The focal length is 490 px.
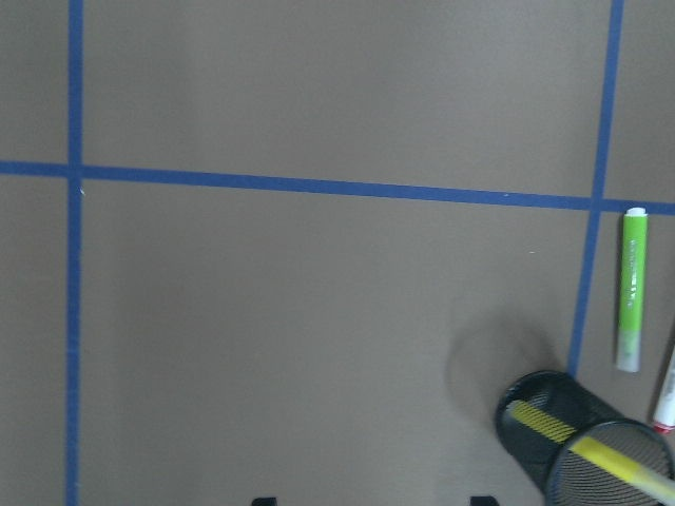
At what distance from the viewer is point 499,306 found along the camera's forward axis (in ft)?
1.302

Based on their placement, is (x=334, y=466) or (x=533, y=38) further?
(x=334, y=466)

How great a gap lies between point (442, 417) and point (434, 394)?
0.022 meters

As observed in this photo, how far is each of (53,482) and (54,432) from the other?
42 mm

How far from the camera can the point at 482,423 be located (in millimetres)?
409

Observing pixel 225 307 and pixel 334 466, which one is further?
pixel 334 466

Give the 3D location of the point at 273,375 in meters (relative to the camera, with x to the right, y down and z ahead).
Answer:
(-0.051, 0.096, 0.390)

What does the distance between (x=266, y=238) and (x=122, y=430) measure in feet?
0.626

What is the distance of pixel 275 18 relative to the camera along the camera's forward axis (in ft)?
1.164

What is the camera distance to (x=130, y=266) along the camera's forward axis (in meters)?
0.370

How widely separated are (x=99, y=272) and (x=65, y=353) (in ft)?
0.227

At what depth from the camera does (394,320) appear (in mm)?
392

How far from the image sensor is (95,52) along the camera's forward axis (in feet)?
1.143

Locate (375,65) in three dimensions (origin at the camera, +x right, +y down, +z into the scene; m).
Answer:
(0.029, -0.141, 0.364)

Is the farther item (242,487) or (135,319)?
(242,487)

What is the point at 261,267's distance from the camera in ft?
1.240

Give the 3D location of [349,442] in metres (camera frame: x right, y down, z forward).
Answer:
(0.010, 0.154, 0.403)

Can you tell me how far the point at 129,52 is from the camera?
350 millimetres

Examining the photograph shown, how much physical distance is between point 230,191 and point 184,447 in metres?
0.208

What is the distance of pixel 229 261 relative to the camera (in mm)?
376

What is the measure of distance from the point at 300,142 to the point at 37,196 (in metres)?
0.197
